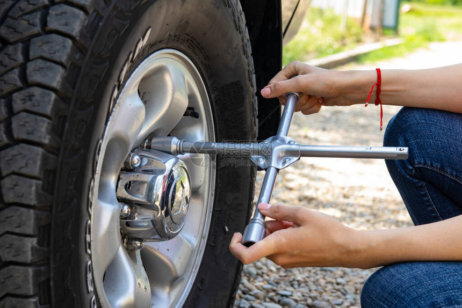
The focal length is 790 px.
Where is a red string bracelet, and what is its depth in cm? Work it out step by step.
Pixel: (377, 95)
Opposite edges: (376, 68), (380, 130)
Span in the image = sqrt((380 - 376)^2 + (130 - 68)^2) = 62 px
Physical span: about 9.7 cm
Distance = focal length * physical span / span in the image = 790 * 9.7 / 62 = 123.6 cm
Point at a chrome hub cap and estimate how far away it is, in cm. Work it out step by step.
Pixel: (154, 197)
Opposite edges: (149, 241), (160, 152)
Span in the image = sqrt((160 - 149)^2 + (241 - 152)^2) = 90 px
Physical span: about 12.2 cm
Distance = focal length * physical span / span in the image = 790 * 12.2 / 90 = 107.1 cm
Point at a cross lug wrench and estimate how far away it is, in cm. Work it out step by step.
Pixel: (274, 158)
Opposite edges: (145, 145), (407, 152)
Span in the image = sqrt((407 - 145)^2 + (152 - 145)^2) = 262 px
Physical span: about 36.7 cm
Distance = focal length * physical span / span in the image = 790 * 36.7 / 262 = 110.7 cm
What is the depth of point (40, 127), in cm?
84.5
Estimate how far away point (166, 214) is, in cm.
108.2
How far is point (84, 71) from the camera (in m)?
0.869
